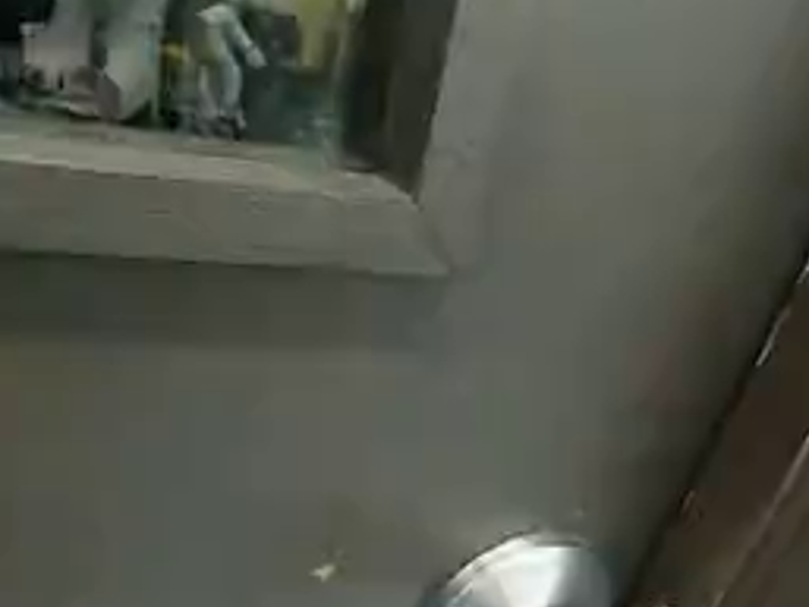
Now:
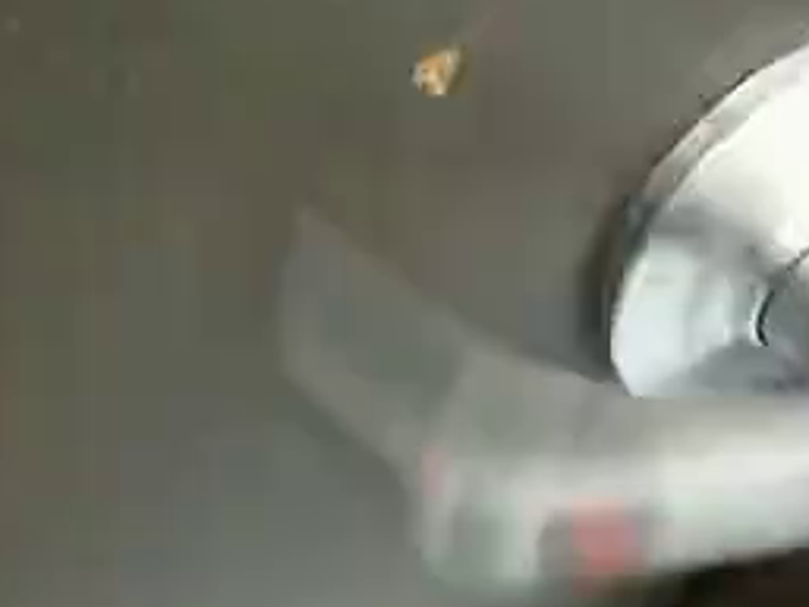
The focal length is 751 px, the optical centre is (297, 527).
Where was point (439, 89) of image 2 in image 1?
[324, 577]
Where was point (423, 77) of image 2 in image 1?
[317, 573]
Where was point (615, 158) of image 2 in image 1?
[415, 592]
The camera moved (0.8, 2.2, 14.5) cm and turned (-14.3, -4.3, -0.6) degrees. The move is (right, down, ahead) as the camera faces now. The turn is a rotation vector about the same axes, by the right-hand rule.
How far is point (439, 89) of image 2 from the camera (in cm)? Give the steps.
Same point in image 1: (324, 577)
Lens distortion: small
Without the rotation = (324, 577) rotated by (14.3, 4.3, 0.6) degrees = (382, 388)
Disparity in y = 388 - 89 = 299 px
Pixels from centre = 388 - 527 = -139 px
Depth = (focal length * move down - pixels from centre * move ahead) / disparity = (751 * 2.2 - (-139) * 14.5) / 299 = (1652.2 - (-2015.5)) / 299 = 3667.7 / 299 = 12.3 cm
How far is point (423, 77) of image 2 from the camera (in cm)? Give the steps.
Same point in image 1: (317, 573)
Lens distortion: small
Without the rotation = (317, 573) rotated by (14.3, 4.3, 0.6) degrees = (375, 384)
Disparity in y = 384 - 77 = 307 px
Pixels from centre = 384 - 527 = -143 px
Depth = (focal length * move down - pixels from centre * move ahead) / disparity = (751 * 2.2 - (-143) * 14.5) / 307 = (1652.2 - (-2073.5)) / 307 = 3725.7 / 307 = 12.1 cm
